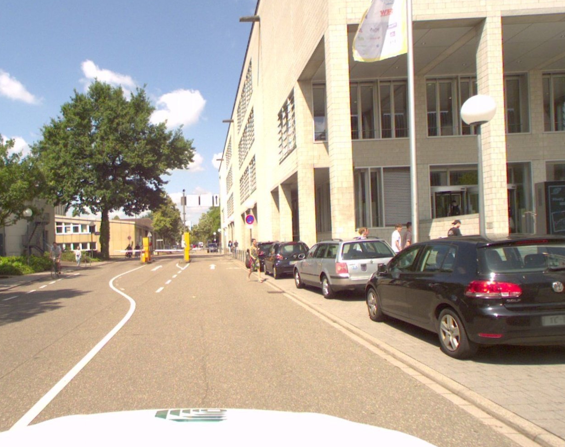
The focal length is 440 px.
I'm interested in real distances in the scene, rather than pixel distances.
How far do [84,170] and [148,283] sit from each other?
29596mm

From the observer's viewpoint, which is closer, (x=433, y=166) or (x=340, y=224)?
(x=340, y=224)

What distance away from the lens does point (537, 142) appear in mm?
24114

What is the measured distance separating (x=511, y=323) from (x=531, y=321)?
246mm

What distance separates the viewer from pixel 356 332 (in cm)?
764

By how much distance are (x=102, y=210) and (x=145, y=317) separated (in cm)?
3876

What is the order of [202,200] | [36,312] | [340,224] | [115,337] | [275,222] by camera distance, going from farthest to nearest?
[202,200]
[275,222]
[340,224]
[36,312]
[115,337]

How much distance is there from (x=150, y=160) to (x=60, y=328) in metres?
32.5

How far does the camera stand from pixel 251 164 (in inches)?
1647

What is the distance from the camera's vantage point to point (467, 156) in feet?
77.1

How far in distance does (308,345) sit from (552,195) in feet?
27.7

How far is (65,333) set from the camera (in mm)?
6939

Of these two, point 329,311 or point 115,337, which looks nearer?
point 115,337

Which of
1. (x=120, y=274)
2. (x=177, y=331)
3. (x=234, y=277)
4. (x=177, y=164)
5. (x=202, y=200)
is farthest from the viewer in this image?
(x=177, y=164)

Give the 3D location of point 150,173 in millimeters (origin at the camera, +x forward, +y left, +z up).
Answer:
(42409, 13250, 4963)

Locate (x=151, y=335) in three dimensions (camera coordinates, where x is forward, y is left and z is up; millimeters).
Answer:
(6965, 2180, -1831)

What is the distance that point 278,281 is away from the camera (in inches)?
667

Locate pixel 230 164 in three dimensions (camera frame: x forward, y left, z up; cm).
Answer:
(6771, 835, 881)

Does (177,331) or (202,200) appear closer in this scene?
(177,331)

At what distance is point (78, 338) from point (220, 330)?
2.41 m

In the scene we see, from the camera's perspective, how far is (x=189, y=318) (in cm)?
870

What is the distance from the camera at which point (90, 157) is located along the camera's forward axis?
43144 mm

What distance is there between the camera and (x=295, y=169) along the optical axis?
75.6 feet
